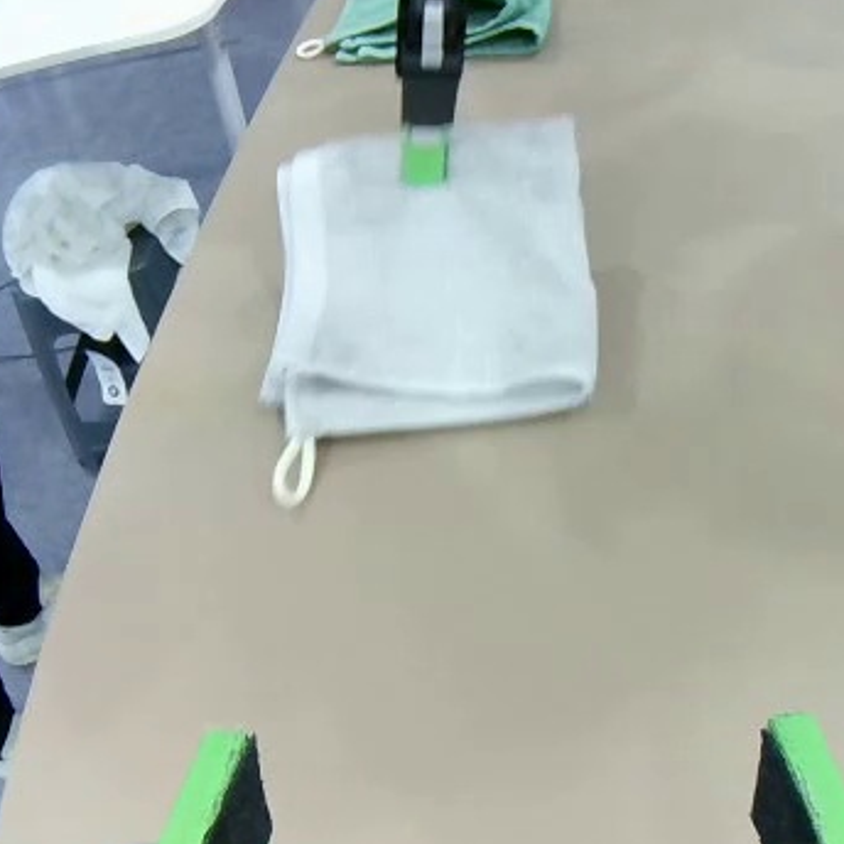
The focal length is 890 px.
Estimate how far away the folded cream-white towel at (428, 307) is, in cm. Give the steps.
True size ≈ 17.1 cm
Endpoints: (278, 327), (595, 286)
Size in pixels = sqrt((595 - 278)^2 + (327 - 286)^2) = 320 px
Distance = focal length * true size / size in pixels = 890 * 17.1 / 320 = 47.6 cm
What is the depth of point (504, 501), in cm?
42.4
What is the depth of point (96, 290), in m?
1.252
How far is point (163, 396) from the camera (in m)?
0.478
